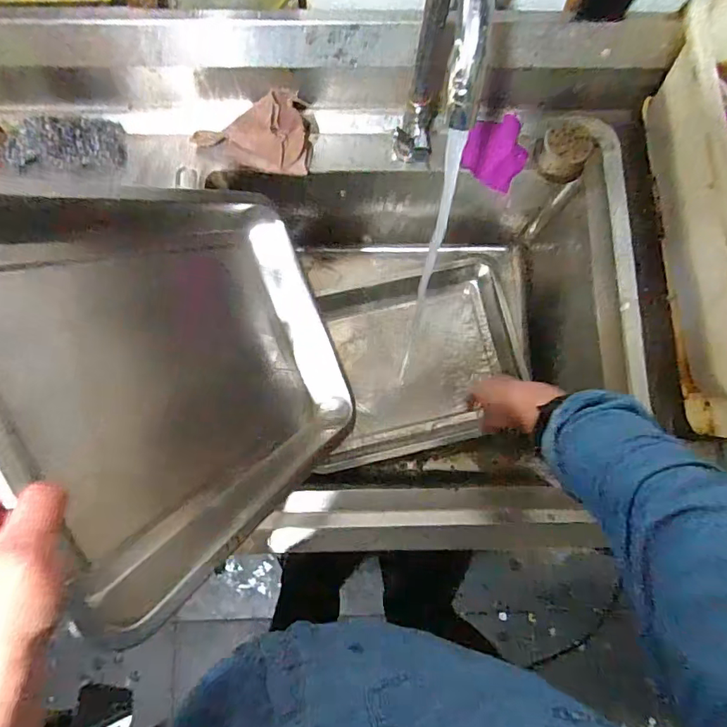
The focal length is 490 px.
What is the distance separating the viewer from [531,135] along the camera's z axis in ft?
2.158

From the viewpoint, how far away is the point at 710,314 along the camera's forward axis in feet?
1.632

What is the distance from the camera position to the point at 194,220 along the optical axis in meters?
0.536

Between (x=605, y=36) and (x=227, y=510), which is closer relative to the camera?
(x=227, y=510)

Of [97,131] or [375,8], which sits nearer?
[375,8]

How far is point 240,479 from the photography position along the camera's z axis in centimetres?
45.0

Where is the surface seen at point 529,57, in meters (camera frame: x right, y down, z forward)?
(0.196, -0.360, 0.580)

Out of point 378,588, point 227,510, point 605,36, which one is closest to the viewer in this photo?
point 227,510

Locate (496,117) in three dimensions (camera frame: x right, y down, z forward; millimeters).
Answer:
(168, -311, 621)

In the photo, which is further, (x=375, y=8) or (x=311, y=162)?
(x=311, y=162)

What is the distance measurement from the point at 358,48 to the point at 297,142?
5.06 inches

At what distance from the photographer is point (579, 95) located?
623mm

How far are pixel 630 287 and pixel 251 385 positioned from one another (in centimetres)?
48.7

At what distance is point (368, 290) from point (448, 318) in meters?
0.152

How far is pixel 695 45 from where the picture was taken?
47.5 centimetres

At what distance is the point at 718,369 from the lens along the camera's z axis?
0.492m

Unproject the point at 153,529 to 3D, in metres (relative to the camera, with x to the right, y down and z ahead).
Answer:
(-0.162, 0.128, 0.380)

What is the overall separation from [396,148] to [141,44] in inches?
12.47

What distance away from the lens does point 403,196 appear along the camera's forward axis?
729 mm

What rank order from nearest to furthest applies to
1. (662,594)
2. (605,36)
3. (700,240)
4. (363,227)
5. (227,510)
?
(662,594) → (227,510) → (700,240) → (605,36) → (363,227)

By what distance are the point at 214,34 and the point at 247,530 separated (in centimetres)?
53.5

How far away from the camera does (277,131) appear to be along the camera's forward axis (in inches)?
24.26

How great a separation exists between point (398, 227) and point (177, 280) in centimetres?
40.2
